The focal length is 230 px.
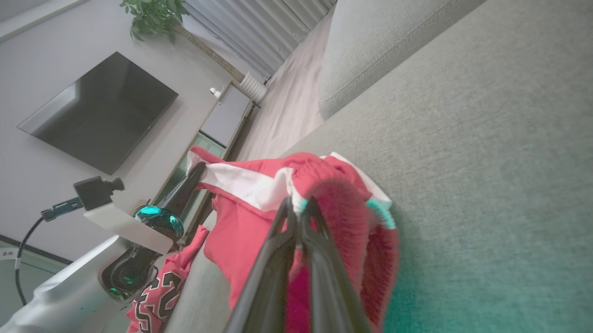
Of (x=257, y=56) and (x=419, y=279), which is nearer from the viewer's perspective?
(x=419, y=279)

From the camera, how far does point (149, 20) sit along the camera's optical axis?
254.7 centimetres

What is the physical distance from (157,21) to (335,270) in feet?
11.680

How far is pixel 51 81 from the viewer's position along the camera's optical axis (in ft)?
6.190

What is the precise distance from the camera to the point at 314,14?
299.1 centimetres

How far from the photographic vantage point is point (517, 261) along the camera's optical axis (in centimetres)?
8.6

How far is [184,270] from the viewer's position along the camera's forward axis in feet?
1.448

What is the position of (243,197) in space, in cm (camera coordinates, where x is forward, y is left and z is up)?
(24.6, 5.7, -1.3)

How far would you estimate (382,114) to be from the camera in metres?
0.209

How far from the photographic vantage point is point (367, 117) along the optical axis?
22.8 cm

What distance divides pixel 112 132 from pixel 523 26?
8.631 feet

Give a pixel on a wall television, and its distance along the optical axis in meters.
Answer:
(97, 111), 1.991 meters

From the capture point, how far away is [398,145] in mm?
168

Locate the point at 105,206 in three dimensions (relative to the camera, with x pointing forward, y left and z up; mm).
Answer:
(238, 203, -22)

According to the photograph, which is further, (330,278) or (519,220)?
(519,220)

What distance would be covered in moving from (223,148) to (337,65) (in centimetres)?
213.7

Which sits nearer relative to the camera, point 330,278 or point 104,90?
point 330,278

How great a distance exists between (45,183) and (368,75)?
7.918ft
